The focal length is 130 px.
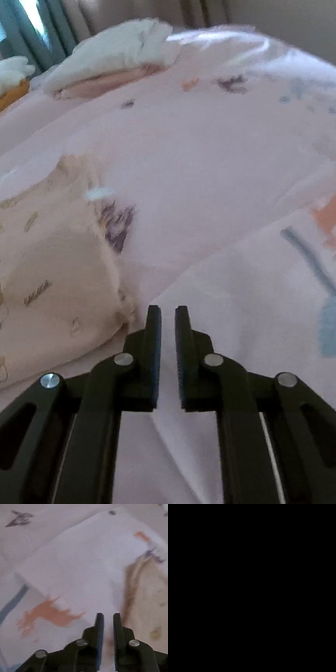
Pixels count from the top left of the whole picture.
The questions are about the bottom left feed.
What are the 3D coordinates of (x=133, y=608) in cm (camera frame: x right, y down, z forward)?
(7.6, 3.2, 19.9)

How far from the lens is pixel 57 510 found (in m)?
0.25

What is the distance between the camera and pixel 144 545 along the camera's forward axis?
332 mm

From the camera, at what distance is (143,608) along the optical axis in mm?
208

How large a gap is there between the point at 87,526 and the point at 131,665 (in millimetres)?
263

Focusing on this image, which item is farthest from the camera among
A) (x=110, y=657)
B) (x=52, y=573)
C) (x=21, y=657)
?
(x=52, y=573)

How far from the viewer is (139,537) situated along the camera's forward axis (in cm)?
34.5

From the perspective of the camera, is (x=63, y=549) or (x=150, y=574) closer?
(x=63, y=549)

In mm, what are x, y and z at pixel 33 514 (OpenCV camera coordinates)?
(-100, -132, 214)

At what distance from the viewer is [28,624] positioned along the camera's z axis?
0.436 feet

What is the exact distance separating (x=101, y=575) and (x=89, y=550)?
0.05 m

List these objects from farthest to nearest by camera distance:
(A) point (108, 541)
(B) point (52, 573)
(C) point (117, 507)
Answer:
(C) point (117, 507) > (A) point (108, 541) > (B) point (52, 573)

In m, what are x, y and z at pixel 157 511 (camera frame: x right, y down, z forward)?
(0.311, -0.342, 0.465)

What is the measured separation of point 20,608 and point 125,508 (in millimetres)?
501

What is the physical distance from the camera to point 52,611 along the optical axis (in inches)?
6.01

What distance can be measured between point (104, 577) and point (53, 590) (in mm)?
86

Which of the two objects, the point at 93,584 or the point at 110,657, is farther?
the point at 93,584

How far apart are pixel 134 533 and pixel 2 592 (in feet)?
1.17

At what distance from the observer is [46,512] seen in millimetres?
232

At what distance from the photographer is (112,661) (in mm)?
144

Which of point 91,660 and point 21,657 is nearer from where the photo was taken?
point 91,660

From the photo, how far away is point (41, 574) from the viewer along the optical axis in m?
0.17
